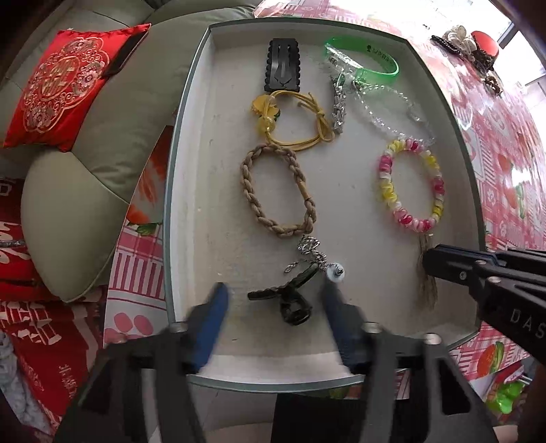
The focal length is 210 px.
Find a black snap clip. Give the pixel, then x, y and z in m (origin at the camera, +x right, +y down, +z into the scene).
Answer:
(283, 65), at (0.007, -0.145, 0.139)

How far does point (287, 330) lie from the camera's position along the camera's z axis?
0.125 meters

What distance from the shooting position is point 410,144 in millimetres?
131

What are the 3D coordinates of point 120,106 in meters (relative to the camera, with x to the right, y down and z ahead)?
(-0.292, -0.239, 0.263)

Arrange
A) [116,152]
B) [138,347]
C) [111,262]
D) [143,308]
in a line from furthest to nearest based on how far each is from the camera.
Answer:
[111,262] > [116,152] > [143,308] > [138,347]

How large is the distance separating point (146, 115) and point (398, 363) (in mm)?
419

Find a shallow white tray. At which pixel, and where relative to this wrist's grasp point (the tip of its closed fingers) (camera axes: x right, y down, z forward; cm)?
(185, 136), offset (-5.8, -9.7, -1.2)

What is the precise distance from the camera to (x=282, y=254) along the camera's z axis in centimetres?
12.9

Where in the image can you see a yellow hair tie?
(269,119)

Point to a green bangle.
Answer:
[375, 58]

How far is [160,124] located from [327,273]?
341 mm

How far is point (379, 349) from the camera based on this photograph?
0.061 m

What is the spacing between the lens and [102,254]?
270mm

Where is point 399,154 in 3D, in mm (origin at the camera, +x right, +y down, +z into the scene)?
(96, -60, 134)

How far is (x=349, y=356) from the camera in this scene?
65 mm

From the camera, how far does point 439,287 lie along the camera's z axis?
4.91 inches

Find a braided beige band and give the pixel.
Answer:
(248, 184)

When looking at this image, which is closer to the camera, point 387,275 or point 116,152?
point 387,275

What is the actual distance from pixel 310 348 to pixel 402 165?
5.84 inches

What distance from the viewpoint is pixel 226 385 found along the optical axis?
0.093 m

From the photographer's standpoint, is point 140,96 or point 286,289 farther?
point 140,96

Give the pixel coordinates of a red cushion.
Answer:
[64, 85]

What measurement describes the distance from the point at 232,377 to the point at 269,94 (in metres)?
0.200
